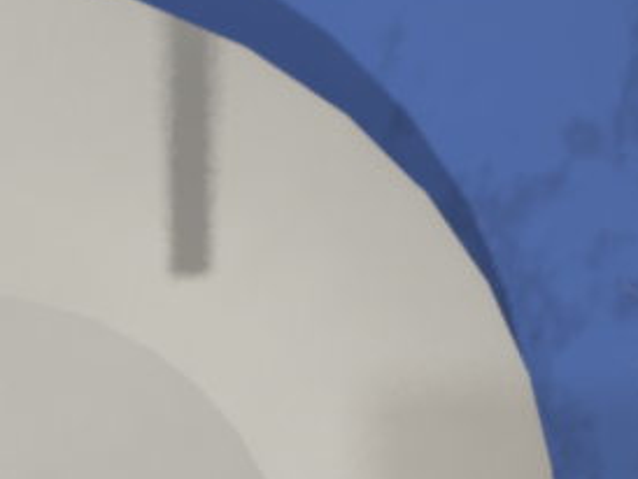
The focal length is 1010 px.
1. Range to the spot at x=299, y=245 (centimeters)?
16.3 centimeters
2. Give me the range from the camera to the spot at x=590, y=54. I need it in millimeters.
197 millimeters
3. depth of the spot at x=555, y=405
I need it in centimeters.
20.4 centimeters
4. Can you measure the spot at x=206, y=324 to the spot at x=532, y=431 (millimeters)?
61 millimeters
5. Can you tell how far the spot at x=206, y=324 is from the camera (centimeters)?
16.5 centimeters
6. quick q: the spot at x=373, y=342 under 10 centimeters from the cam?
nope
